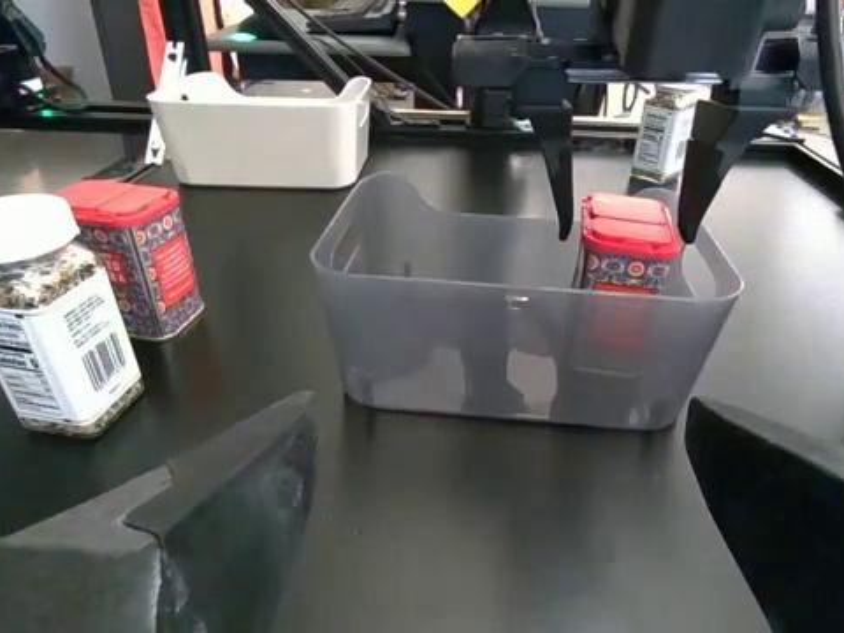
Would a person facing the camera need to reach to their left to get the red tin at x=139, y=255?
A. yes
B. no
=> B
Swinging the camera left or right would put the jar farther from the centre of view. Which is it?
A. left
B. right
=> B
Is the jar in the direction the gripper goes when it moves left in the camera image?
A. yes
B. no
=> A
